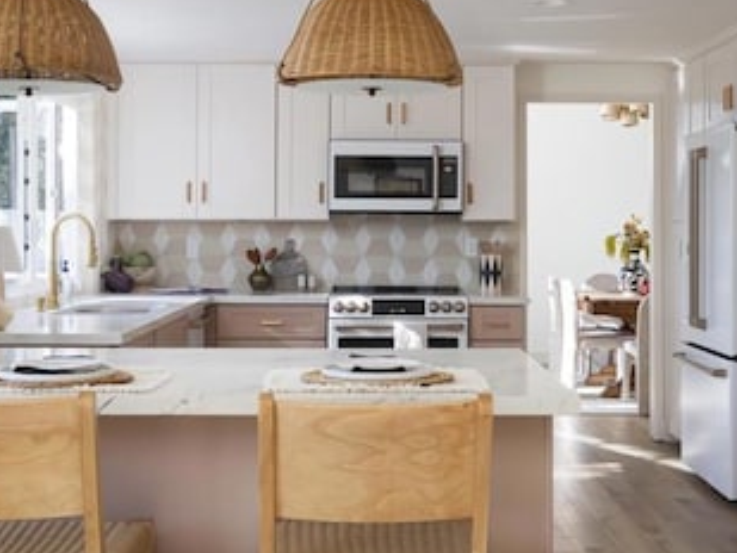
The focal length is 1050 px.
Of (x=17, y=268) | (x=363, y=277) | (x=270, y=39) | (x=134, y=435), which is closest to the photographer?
(x=134, y=435)

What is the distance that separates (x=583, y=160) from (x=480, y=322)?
4.64 metres

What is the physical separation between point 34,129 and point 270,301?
153 cm

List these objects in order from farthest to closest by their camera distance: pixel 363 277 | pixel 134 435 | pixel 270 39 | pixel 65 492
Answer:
pixel 363 277, pixel 270 39, pixel 134 435, pixel 65 492

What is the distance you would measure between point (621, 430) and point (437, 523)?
4.69 meters

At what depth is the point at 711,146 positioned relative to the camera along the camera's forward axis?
512cm

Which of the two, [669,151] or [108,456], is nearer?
[108,456]

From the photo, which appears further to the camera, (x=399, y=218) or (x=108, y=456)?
(x=399, y=218)

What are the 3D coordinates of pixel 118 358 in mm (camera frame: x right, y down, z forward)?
(-686, 225, 2908)

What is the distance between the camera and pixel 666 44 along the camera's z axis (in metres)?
5.45

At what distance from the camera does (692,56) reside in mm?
5733

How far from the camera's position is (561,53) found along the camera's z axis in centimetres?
580

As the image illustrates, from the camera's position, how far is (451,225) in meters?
6.29

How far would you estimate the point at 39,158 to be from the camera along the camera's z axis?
208 inches

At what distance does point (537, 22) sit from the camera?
16.1 feet

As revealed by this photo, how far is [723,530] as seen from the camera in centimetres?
452

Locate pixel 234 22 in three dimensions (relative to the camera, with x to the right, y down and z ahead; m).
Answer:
(-0.63, -1.20, 4.93)

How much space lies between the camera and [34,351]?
129 inches

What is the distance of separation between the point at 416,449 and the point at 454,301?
3.83 metres

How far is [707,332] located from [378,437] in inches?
148

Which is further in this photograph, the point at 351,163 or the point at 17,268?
the point at 351,163

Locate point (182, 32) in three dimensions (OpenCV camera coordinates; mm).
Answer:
(-915, -1206, 5178)

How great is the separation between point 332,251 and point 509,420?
13.1 feet
